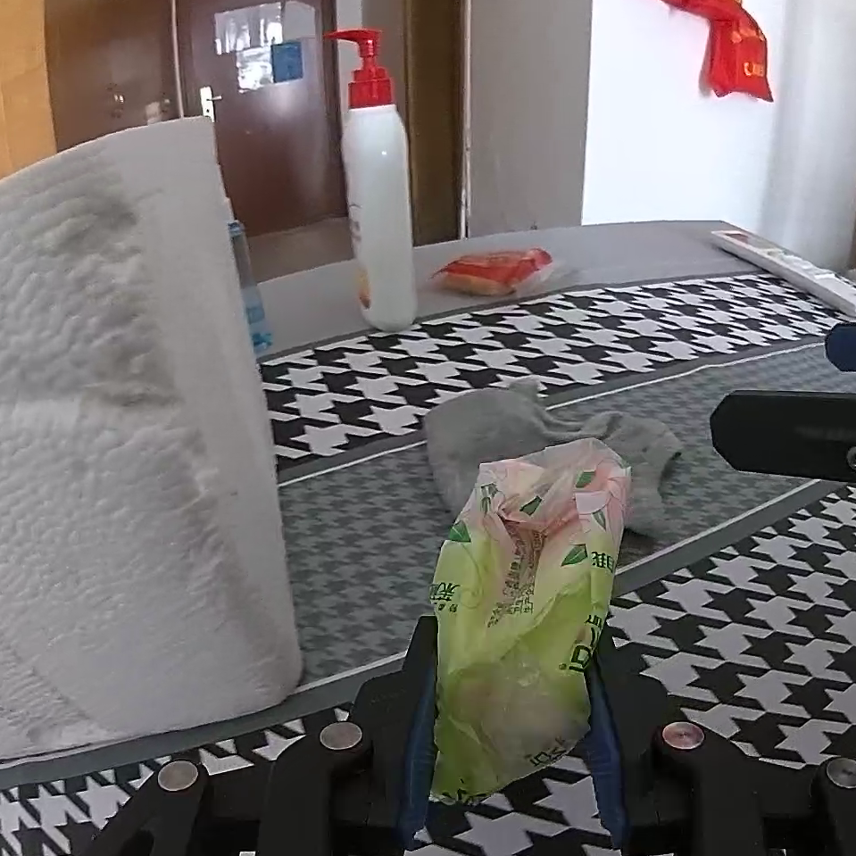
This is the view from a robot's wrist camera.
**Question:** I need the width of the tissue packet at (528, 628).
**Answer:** 3.4 cm

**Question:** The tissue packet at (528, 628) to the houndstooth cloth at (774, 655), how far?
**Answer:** 11.7 cm

